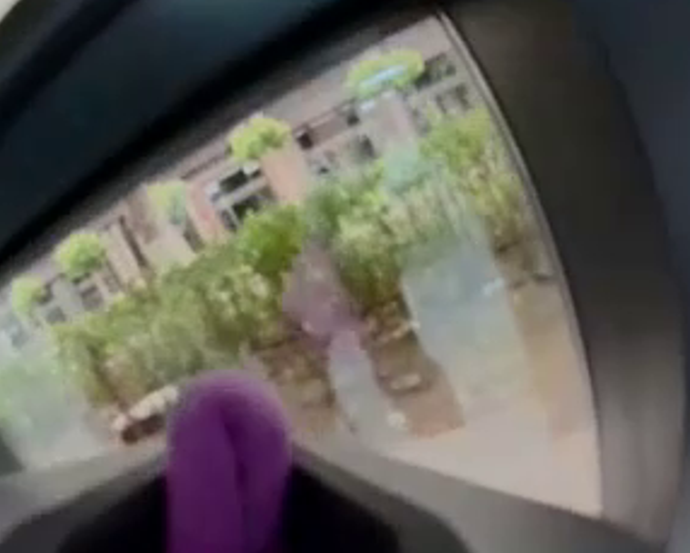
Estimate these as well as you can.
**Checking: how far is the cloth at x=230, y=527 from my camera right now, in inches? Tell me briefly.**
It's 3.0 in away.

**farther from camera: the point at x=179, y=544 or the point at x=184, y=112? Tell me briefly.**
The point at x=184, y=112 sits farther back.

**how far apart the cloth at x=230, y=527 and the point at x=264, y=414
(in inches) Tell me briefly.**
They're about 1.2 in apart.

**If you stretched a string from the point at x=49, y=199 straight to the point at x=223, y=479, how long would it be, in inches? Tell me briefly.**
Approximately 11.4 in.

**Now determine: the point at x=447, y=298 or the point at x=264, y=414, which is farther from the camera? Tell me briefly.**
The point at x=447, y=298, I'd say.

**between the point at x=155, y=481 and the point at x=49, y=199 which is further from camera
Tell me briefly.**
My answer is the point at x=49, y=199.

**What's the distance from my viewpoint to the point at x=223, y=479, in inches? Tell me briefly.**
3.0 in.

